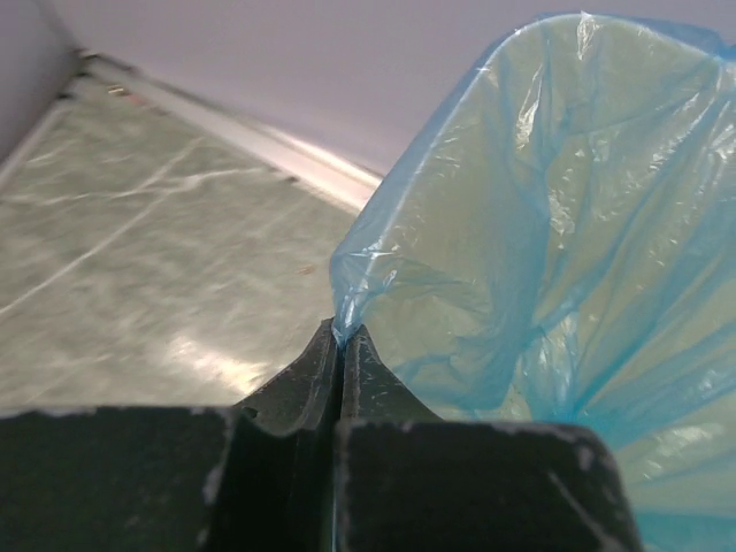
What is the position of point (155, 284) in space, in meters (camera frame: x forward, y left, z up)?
(0.385, 0.181, -0.005)

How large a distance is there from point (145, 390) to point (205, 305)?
82 mm

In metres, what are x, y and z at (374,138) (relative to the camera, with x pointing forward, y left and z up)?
(0.377, -0.007, 0.117)

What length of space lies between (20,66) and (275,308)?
12.43 inches

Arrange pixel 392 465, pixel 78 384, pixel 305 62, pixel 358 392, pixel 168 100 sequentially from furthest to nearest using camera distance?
pixel 168 100 → pixel 78 384 → pixel 305 62 → pixel 358 392 → pixel 392 465

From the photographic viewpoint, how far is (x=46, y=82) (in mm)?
426

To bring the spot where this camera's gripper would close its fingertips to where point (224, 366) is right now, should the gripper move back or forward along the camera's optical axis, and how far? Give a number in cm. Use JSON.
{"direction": "forward", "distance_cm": 22.6}

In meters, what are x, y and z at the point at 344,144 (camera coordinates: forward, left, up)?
(0.408, 0.020, 0.122)

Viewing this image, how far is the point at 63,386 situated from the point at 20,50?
0.298m

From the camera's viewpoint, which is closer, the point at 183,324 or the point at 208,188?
the point at 183,324

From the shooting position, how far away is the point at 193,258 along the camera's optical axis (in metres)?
0.395

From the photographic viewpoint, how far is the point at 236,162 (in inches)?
16.74

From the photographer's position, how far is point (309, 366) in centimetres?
10.3

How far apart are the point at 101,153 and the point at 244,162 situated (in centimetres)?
12.9

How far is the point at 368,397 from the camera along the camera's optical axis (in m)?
0.085

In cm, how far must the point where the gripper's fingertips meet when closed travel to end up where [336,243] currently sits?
27.4

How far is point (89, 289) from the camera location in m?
0.376

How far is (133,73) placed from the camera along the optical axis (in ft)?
1.450

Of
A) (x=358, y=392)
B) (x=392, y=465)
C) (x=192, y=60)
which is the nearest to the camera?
(x=392, y=465)

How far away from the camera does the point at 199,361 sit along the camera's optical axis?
373 mm

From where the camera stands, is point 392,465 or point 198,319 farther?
point 198,319

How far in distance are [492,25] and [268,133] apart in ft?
0.851

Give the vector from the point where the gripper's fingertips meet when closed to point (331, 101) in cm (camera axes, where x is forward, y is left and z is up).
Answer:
(20.6, 2.1, 15.8)

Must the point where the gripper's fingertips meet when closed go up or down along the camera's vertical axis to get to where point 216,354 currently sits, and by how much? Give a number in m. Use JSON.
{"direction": "down", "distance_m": 0.046}

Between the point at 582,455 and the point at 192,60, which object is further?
the point at 192,60

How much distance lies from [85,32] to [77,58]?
1.34 inches

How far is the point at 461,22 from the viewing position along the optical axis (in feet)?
0.787
